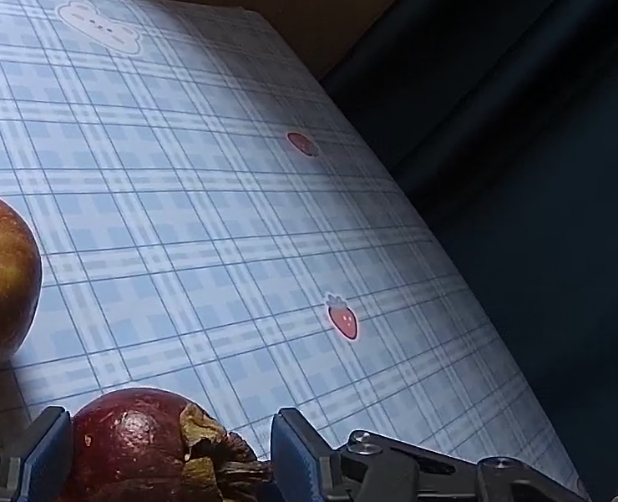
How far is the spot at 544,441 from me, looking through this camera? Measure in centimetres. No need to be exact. approx. 44 cm
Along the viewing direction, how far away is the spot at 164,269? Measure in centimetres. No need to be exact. approx. 28 cm
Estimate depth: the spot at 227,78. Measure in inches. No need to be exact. approx. 17 in
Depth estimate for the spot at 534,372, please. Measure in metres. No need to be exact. approx. 0.53 m
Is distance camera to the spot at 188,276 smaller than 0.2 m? no
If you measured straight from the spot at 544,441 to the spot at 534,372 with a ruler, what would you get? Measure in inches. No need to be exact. approx. 4 in
